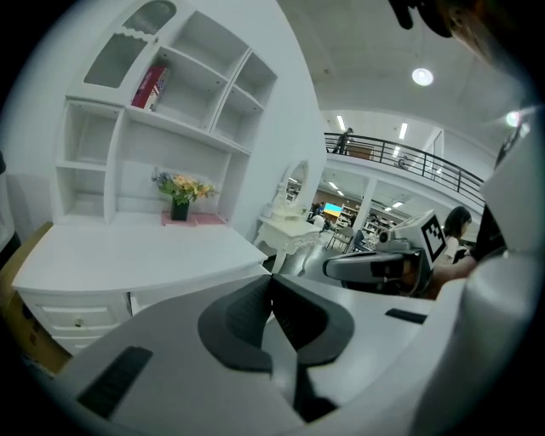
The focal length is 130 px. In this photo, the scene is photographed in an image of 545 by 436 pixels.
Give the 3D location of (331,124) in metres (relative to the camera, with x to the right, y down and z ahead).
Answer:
(2.531, -3.804, 4.473)

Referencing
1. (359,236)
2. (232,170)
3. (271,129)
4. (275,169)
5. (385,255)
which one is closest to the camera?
(385,255)

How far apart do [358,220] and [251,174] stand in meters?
3.677

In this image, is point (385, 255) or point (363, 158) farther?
point (363, 158)

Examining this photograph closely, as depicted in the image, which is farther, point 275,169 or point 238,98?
point 275,169

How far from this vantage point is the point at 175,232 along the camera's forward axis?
567mm

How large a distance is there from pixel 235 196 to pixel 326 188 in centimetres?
532.5

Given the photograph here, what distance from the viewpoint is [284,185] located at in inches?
60.05

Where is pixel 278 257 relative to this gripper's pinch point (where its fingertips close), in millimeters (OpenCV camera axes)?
(66, 381, 1152)

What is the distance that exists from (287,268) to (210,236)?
1652 millimetres

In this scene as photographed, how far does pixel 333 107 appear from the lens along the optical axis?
3.533 m

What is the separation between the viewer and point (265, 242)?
1486 millimetres

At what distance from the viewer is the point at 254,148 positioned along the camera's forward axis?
2.560 feet

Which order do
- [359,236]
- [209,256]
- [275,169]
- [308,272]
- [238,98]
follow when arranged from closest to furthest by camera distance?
[209,256] < [238,98] < [275,169] < [308,272] < [359,236]

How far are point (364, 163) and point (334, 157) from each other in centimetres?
102.6

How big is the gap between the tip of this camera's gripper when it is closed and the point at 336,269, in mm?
88

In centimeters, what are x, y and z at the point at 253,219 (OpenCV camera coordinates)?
(-20.0, 4.9, 139.4)

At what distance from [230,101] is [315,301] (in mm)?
1064

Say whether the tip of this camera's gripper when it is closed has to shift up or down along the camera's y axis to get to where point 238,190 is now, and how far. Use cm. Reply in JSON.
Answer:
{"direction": "up", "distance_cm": 22.0}

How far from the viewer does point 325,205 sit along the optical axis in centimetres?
550.1

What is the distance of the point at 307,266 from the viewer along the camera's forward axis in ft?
7.398

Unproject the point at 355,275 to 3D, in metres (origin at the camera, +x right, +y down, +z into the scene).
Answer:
(0.106, 0.076, 0.136)

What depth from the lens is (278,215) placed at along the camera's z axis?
1.471 meters

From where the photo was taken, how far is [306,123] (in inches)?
58.05

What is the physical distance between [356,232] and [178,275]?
4.065 metres

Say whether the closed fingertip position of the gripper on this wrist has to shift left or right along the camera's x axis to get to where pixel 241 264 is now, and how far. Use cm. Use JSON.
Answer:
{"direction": "left", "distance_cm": 14.0}
